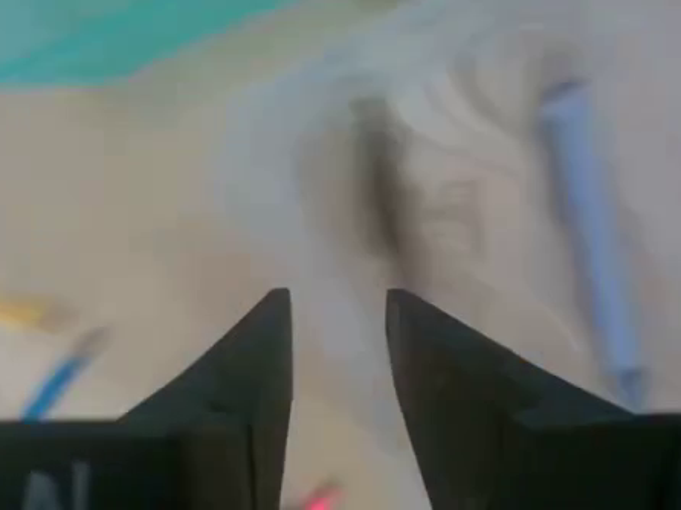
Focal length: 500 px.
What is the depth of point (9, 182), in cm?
22.1
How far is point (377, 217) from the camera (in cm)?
20.4
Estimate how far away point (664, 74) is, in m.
0.185
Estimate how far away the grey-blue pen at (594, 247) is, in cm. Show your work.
Real size ≈ 1.7 cm
Edges: (575, 252), (618, 242)
Size in pixels = √((618 - 575)² + (252 - 242)²) = 44 px
Depth = focal length × real size / size in pixels = 500 × 1.7 / 44 = 19.3 cm
